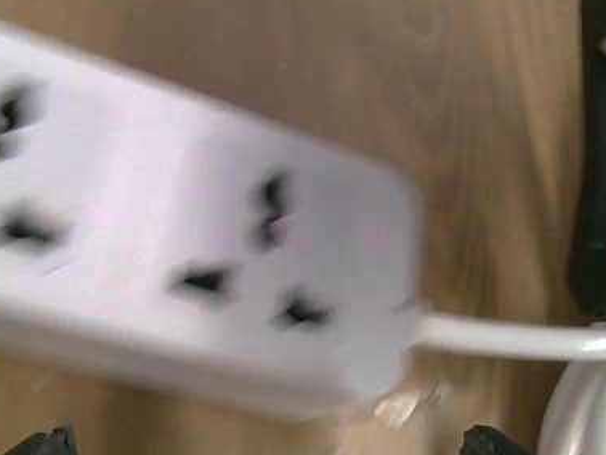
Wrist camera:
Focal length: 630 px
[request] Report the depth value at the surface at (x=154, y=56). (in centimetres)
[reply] 15.9 cm, roughly.
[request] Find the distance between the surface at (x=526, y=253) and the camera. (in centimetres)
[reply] About 19.4 cm from the camera.
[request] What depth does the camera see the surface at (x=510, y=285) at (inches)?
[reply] About 7.3 in from the camera.
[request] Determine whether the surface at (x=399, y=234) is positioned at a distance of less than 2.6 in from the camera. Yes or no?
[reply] No
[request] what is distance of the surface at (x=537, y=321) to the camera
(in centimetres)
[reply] I'd say 18.7 cm.
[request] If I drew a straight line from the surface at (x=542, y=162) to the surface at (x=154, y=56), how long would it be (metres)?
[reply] Roughly 0.130 m in a straight line.
